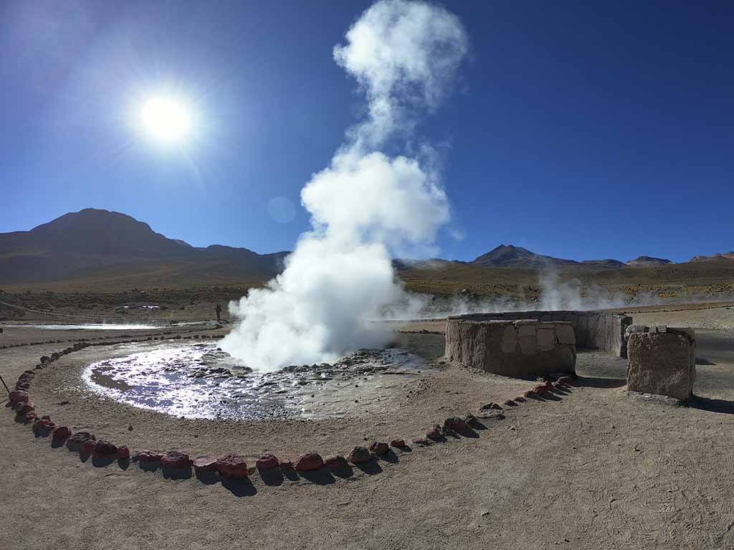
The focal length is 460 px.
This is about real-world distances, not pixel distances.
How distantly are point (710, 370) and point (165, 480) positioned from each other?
10.9 metres

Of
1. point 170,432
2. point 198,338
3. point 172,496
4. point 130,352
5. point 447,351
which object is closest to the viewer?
point 172,496

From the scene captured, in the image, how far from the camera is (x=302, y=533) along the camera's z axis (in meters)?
3.72

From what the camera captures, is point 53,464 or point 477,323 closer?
point 53,464

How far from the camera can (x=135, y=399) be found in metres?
9.04

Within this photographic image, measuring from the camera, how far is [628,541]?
11.3ft

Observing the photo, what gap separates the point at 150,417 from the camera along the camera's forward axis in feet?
24.6

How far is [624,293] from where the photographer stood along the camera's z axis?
4916 cm

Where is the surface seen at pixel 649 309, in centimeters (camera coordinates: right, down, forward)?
(1928, 235, 3133)

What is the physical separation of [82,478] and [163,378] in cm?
669

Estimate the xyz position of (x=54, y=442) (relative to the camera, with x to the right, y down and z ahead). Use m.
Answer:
(-4.05, 2.16, 5.95)

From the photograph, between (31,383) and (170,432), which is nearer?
(170,432)

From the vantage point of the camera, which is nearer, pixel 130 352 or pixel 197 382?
pixel 197 382

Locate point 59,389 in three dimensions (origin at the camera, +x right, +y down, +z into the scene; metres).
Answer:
(-6.43, 2.40, 9.62)

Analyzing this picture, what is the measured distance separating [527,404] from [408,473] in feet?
9.81

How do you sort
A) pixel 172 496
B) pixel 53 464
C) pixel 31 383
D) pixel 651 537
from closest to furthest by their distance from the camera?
1. pixel 651 537
2. pixel 172 496
3. pixel 53 464
4. pixel 31 383

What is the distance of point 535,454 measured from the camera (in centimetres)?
503

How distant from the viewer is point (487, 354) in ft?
34.6

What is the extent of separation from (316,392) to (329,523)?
5732mm

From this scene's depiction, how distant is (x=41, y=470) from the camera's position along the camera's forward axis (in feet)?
16.8

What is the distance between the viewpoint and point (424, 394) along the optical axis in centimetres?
872

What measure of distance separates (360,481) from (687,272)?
90453 mm

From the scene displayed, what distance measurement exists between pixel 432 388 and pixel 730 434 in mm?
4905
